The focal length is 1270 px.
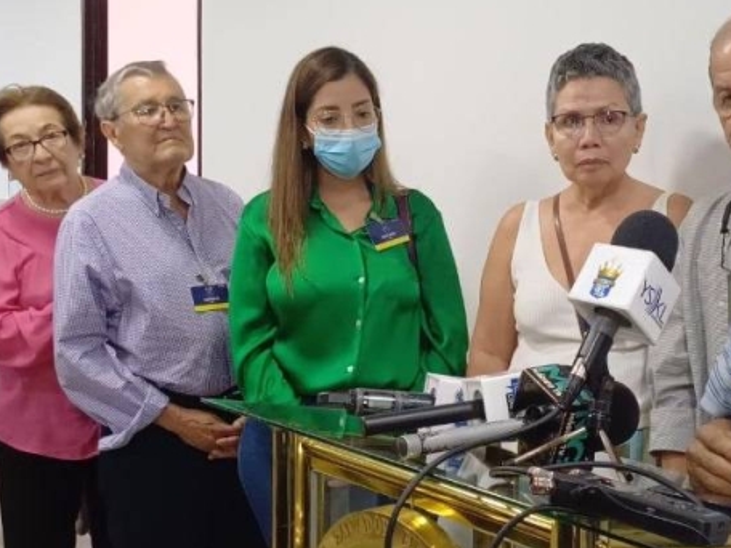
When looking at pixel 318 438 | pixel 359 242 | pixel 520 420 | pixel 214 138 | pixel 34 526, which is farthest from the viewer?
pixel 214 138

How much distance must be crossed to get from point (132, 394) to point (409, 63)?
127 cm

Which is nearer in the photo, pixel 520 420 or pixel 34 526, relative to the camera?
pixel 520 420

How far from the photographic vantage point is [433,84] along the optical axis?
3394mm

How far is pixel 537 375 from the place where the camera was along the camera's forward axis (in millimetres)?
1307

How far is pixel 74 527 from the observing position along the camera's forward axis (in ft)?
10.5

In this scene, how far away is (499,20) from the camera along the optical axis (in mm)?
3156

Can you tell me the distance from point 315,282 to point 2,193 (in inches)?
192

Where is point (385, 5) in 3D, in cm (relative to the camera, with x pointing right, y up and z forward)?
(6, 74, 355)

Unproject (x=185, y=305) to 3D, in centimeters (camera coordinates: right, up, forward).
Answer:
(-39, -7, 280)

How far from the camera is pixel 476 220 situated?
3.27m

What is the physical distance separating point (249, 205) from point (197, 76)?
1.90m

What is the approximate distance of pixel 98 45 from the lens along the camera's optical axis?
5.41 meters

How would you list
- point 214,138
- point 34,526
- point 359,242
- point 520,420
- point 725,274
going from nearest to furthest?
point 520,420 → point 725,274 → point 359,242 → point 34,526 → point 214,138

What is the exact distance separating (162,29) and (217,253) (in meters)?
2.71

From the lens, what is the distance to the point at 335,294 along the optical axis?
2519 mm

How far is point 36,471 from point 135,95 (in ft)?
3.06

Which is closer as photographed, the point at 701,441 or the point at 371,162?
the point at 701,441

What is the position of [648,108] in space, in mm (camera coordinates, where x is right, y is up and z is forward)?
(608, 358, 2700)

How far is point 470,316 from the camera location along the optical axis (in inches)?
133

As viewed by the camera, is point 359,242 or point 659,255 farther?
point 359,242

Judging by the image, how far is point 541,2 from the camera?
3.02 metres

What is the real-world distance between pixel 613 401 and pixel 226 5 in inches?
125
